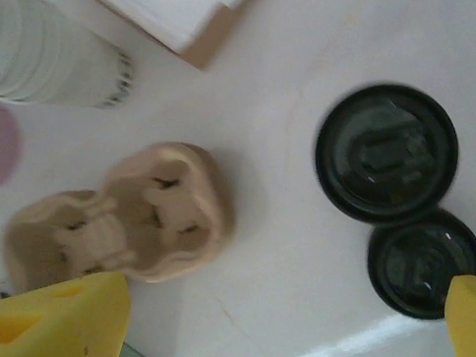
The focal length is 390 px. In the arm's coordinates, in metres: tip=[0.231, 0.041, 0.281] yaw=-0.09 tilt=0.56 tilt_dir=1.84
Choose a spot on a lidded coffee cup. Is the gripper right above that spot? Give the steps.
Lidded coffee cup: pixel (386, 151)
Where the gripper would land: (349, 207)
Gap right in the picture ~ 0.029 m
Gap up in the picture ~ 0.043 m
Picture right, in the arm's axes = (cos(yaw), sin(yaw)) = (cos(-0.09), sin(-0.09)) = (0.996, -0.090)
Picture up, in the arm's axes = (-sin(yaw), cos(yaw)) = (0.090, 0.996)
Move = gap right * picture right + gap up * picture up = 0.029 * (0.996, -0.090) + 0.043 * (0.090, 0.996) = (0.033, 0.040) m
Goal = tip + move = (0.231, 0.041) + (0.033, 0.040) = (0.264, 0.081) m
Length of the move = sqrt(0.033**2 + 0.040**2) = 0.052 m
Lined up (within 0.02 m)? 0.052 >= 0.02, so no
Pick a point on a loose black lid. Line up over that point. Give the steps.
Loose black lid: pixel (425, 262)
Where the gripper would land: (349, 207)
Gap right in the picture ~ 0.060 m
Gap up in the picture ~ -0.039 m
Picture right, in the arm's axes = (cos(yaw), sin(yaw)) = (cos(-0.09), sin(-0.09)) = (0.996, -0.090)
Picture up, in the arm's axes = (-sin(yaw), cos(yaw)) = (0.090, 0.996)
Move = gap right * picture right + gap up * picture up = 0.060 * (0.996, -0.090) + (-0.039) * (0.090, 0.996) = (0.056, -0.044) m
Goal = tip + move = (0.231, 0.041) + (0.056, -0.044) = (0.287, -0.003) m
Length of the move = sqrt(0.056**2 + (-0.044)**2) = 0.071 m
Lined up before the move (within 0.02 m)? 0.071 >= 0.02, so no
